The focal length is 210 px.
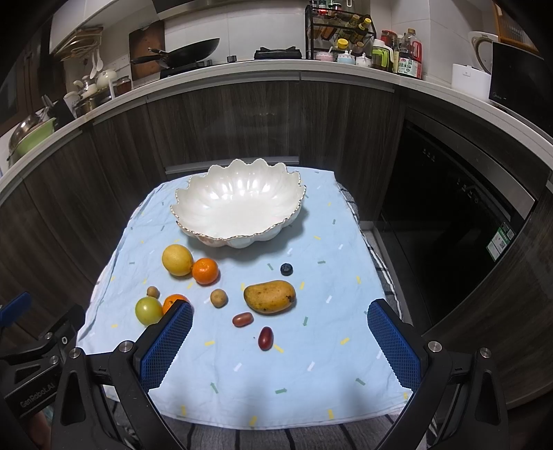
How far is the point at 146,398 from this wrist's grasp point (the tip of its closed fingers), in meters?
0.10

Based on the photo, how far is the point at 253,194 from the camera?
51.9 centimetres

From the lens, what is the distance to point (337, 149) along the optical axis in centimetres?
76.2

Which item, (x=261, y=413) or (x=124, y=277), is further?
(x=124, y=277)

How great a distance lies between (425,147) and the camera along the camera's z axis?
0.52 m

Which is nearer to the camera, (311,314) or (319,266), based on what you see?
(311,314)

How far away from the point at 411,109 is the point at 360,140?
0.25m

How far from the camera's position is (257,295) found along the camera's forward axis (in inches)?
11.62

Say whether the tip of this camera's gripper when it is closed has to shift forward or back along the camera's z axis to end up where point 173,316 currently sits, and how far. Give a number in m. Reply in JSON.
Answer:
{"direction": "back", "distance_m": 0.044}

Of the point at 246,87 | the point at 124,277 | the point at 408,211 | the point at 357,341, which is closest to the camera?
the point at 357,341

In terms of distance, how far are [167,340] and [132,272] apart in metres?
0.37

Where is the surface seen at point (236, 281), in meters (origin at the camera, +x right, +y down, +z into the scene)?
(-0.073, 0.071, 0.349)

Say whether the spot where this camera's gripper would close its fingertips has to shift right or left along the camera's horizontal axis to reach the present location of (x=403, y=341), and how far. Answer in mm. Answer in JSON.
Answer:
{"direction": "right", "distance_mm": 48}

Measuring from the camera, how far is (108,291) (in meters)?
0.32

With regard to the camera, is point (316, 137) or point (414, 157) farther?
point (316, 137)

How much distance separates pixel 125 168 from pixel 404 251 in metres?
1.29

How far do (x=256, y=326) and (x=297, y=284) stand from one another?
9.6 centimetres

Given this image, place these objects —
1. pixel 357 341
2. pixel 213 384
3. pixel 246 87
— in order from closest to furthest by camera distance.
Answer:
pixel 213 384 → pixel 357 341 → pixel 246 87

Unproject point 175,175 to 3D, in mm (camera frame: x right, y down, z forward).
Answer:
(-462, -282, 831)

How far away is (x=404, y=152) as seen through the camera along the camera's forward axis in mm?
657

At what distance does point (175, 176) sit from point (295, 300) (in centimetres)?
80.3

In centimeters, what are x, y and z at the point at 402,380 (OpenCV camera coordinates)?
(5.1, 5.8, 6.2)

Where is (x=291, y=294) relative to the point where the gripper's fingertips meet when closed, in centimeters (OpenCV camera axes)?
(1.6, 4.2, 16.5)

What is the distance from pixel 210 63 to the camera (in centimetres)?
58.6

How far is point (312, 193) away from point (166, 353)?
0.49 meters

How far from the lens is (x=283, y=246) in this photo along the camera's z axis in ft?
1.32

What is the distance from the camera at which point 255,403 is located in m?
0.21
